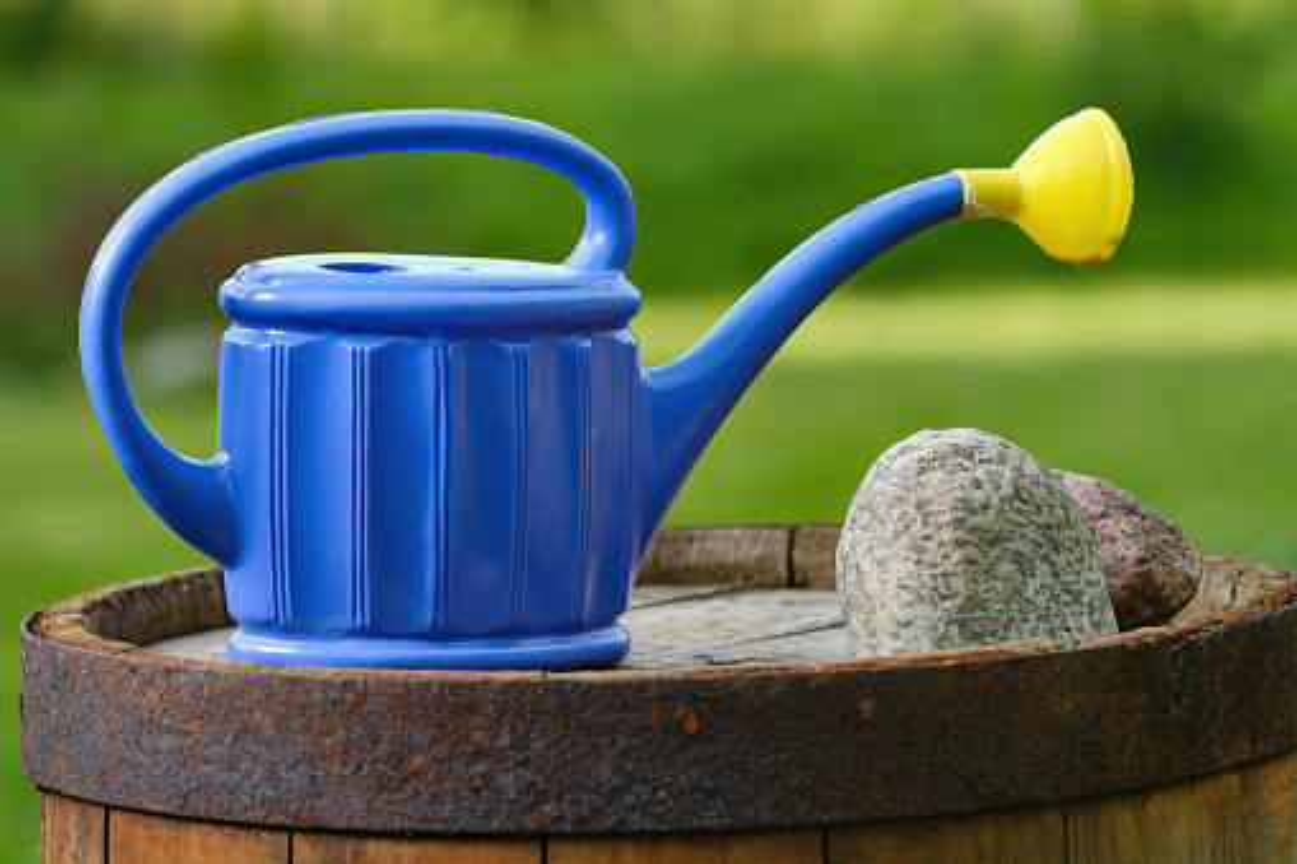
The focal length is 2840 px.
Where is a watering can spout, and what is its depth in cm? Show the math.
Location: (798, 284)
Edge pixels: (645, 421), (1119, 136)
Span in the image = √((1119 − 645)² + (421 − 136)²) = 553 px
Real span ≈ 26.6 cm
Depth = focal length × real span ÷ span in the image = 2840 × 26.6 ÷ 553 = 136.6 cm
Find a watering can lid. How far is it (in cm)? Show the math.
Location: (426, 294)
Edge pixels: (222, 289), (635, 299)
Span in the image = √((635 − 222)² + (299 − 289)²) = 413 px
Real span ≈ 18.1 cm
Depth = focal length × real span ÷ span in the image = 2840 × 18.1 ÷ 413 = 124.5 cm
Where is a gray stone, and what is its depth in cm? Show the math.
Location: (967, 551)
Edge pixels: (842, 536), (1102, 572)
Span in the image = √((1102 − 842)² + (572 − 536)²) = 262 px
Real span ≈ 11.9 cm
Depth = focal length × real span ÷ span in the image = 2840 × 11.9 ÷ 262 = 129.0 cm
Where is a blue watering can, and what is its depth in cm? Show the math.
Location: (487, 393)
Edge pixels: (151, 500), (1130, 194)
Span in the image = √((1130 − 151)² + (500 − 194)²) = 1026 px
Real span ≈ 45.3 cm
Depth = focal length × real span ÷ span in the image = 2840 × 45.3 ÷ 1026 = 125.4 cm
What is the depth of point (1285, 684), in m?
1.262
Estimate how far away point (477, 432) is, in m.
1.236
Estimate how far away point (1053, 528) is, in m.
1.298
